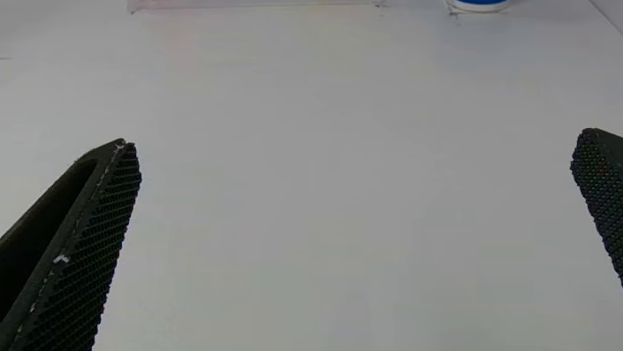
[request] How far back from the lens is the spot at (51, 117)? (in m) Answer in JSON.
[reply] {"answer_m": 0.397}
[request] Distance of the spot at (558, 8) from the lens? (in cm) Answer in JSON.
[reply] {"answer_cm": 52.0}
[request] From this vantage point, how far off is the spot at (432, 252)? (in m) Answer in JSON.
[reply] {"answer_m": 0.287}
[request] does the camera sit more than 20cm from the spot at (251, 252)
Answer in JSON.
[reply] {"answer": true}
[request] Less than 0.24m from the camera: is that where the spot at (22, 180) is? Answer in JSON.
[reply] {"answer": false}
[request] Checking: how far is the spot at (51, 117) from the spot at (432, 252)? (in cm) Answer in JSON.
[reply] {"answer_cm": 27.6}
